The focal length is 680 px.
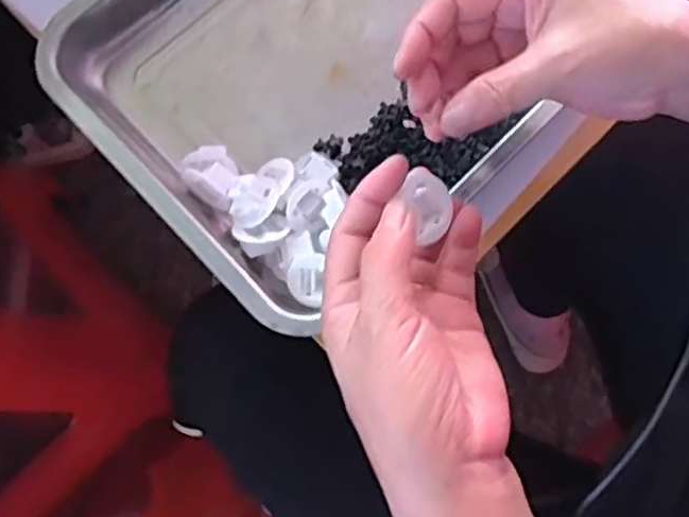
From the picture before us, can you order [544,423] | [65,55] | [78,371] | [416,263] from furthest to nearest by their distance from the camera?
[544,423]
[78,371]
[65,55]
[416,263]

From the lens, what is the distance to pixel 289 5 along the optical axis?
0.472 m

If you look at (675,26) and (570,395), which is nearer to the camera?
(675,26)

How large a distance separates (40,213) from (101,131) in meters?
0.641

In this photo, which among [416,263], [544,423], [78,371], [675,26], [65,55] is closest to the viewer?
[675,26]

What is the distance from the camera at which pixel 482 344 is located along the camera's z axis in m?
0.321

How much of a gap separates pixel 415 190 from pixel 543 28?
0.098 meters

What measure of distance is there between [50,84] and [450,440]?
0.326 metres

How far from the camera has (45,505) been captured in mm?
993

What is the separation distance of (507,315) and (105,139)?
60.8 cm

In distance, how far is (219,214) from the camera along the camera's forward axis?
17.43 inches

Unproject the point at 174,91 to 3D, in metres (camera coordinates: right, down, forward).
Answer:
(-0.113, -0.115, 0.472)

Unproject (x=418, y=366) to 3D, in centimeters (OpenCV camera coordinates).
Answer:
(3.2, 4.4, 28.2)

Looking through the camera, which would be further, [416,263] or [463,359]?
[416,263]

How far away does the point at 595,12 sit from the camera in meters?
0.279

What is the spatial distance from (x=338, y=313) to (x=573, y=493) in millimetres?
239

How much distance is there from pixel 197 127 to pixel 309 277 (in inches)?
5.28

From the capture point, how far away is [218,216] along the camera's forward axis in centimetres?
44.2

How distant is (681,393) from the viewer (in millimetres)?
431

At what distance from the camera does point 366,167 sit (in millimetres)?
433

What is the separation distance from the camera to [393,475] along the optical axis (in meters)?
0.278

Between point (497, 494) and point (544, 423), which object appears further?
point (544, 423)

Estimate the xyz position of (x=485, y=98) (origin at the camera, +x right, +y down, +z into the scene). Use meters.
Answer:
(0.064, -0.072, 0.296)
